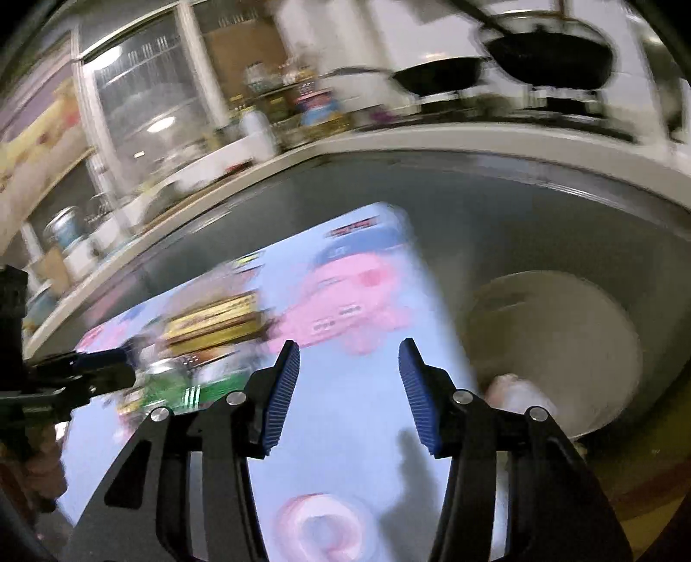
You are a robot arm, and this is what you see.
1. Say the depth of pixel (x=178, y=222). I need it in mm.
720
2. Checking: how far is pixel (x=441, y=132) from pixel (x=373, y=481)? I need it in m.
0.507
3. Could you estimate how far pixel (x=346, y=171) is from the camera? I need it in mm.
803
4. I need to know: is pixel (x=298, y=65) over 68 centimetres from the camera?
yes
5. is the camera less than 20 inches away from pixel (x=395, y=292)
yes
